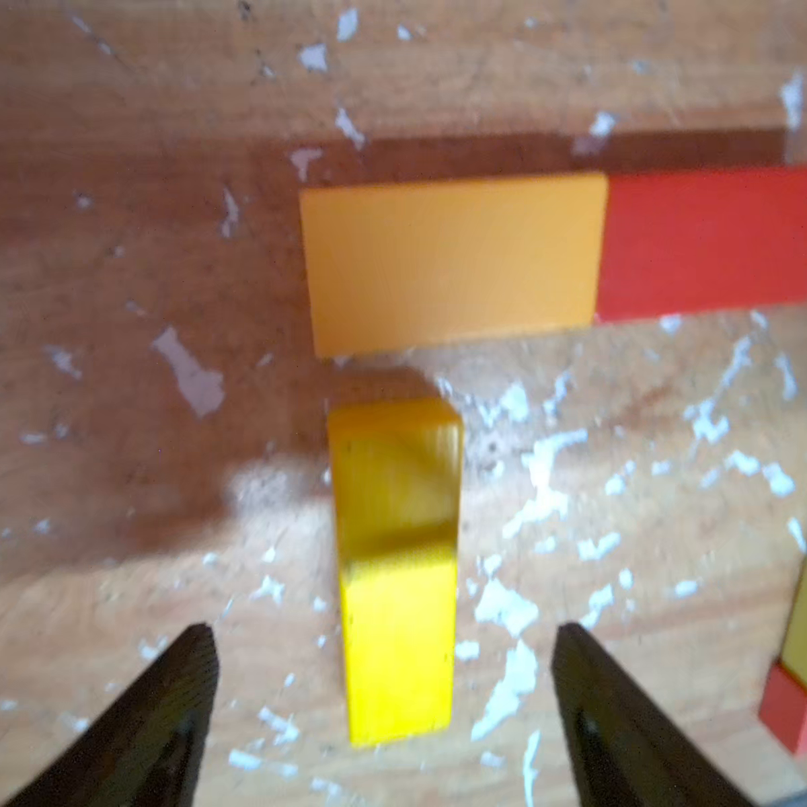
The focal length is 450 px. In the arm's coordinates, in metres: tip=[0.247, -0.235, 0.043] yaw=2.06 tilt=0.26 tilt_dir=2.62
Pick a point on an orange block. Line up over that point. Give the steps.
Orange block: pixel (454, 261)
Where the gripper would land: (367, 595)
Error right in the image: about 0.018 m
Error up in the image: about 0.072 m
Image right, in the arm's axes = (cos(yaw), sin(yaw)) = (cos(2.06), sin(2.06)) = (-0.470, 0.883)
Image up, in the arm's axes = (-sin(yaw), cos(yaw)) = (-0.883, -0.470)
Move = error right * image right + error up * image up = 0.018 * (-0.470, 0.883) + 0.072 * (-0.883, -0.470) = (-0.072, -0.018) m
Target = tip + move = (0.247, -0.235) + (-0.072, -0.018) = (0.175, -0.253) m
Length of the move = sqrt((-0.072)^2 + (-0.018)^2) = 0.074 m
Lined up before the move (within 0.02 m)? 0.074 >= 0.02, so no
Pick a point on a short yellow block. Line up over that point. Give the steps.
Short yellow block: pixel (394, 573)
Where the gripper would land: (367, 595)
Error right in the image: about 0.006 m
Error up in the image: about 0.005 m
Image right, in the arm's axes = (cos(yaw), sin(yaw)) = (cos(2.06), sin(2.06)) = (-0.470, 0.883)
Image up, in the arm's axes = (-sin(yaw), cos(yaw)) = (-0.883, -0.470)
Move = error right * image right + error up * image up = 0.006 * (-0.470, 0.883) + 0.005 * (-0.883, -0.470) = (-0.007, 0.003) m
Target = tip + move = (0.247, -0.235) + (-0.007, 0.003) = (0.240, -0.232) m
Length of the move = sqrt((-0.007)^2 + 0.003^2) = 0.008 m
Lined up before the move (within 0.02 m)? 0.008 < 0.02, so yes
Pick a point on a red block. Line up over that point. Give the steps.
Red block: pixel (713, 242)
Where the gripper would land: (367, 595)
Error right in the image: about 0.077 m
Error up in the image: about 0.075 m
Image right, in the arm's axes = (cos(yaw), sin(yaw)) = (cos(2.06), sin(2.06)) = (-0.470, 0.883)
Image up, in the arm's axes = (-sin(yaw), cos(yaw)) = (-0.883, -0.470)
Move = error right * image right + error up * image up = 0.077 * (-0.470, 0.883) + 0.075 * (-0.883, -0.470) = (-0.102, 0.033) m
Target = tip + move = (0.247, -0.235) + (-0.102, 0.033) = (0.145, -0.202) m
Length of the move = sqrt((-0.102)^2 + 0.033^2) = 0.107 m
Lined up before the move (within 0.02 m)? 0.107 >= 0.02, so no
